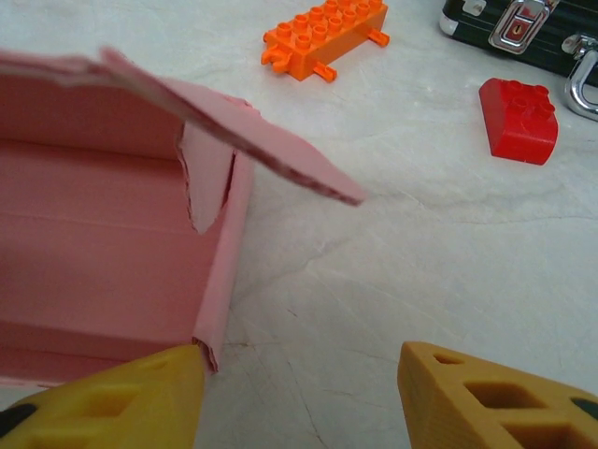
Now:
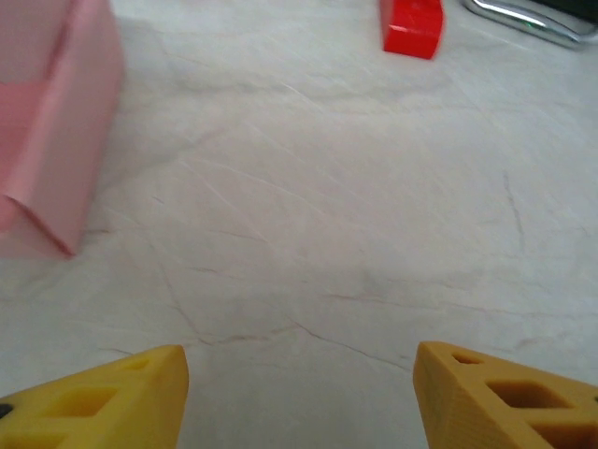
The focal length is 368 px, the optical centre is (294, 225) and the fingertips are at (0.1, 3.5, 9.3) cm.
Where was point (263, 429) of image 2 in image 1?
out of view
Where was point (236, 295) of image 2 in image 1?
[374, 423]
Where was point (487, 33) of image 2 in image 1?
[594, 135]
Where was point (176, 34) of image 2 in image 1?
[296, 138]
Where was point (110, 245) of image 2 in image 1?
[250, 361]
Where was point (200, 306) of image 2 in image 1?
[338, 434]
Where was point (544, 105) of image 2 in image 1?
out of view
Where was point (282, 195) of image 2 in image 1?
[409, 311]
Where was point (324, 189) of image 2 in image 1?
[449, 305]
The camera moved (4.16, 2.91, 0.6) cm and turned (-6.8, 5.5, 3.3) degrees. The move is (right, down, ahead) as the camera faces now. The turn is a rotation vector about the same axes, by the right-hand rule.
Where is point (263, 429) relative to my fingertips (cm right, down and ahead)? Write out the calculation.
Same point in image 1: out of view, so can't triangulate
Depth ≈ 12.1 cm
Right of the camera = (x - centre x) · depth / focal length = (263 - 294) · 12.1 / 368 = -1.0 cm
Down from the camera = (y - centre y) · depth / focal length = (429 - 225) · 12.1 / 368 = 6.7 cm
Offset = (right, down, depth) - fingertips = (-1.0, 6.7, 12.1) - (0.1, 3.5, 9.3) = (-1.1, 3.2, 2.8) cm
Between the fingers? no
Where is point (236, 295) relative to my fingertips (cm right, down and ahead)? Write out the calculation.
Same point in image 1: (374, 423)
Lens distortion: small
With the camera's turn undone = (374, 423) rotated by (6.8, -5.5, -3.3) degrees = (344, 364)
Disparity in x = 344 - 236 = 108 px
Pixels from centre = 344 - 294 = 50 px
Depth = (focal length · move right - pixels from centre · move ahead) / disparity = (368 · 4.16 - 50 · 0.6) / 108 = (1530.88 - 30) / 108 = 1500.88 / 108 = 13.9 cm
Right of the camera = (x - centre x) · depth / focal length = (236 - 294) · 13.9 / 368 = -2.2 cm
Down from the camera = (y - centre y) · depth / focal length = (295 - 225) · 13.9 / 368 = 2.6 cm
Offset = (right, down, depth) - fingertips = (-2.2, 2.6, 13.9) - (0.1, 3.5, 9.3) = (-2.3, -0.9, 4.6) cm
Between the fingers? no
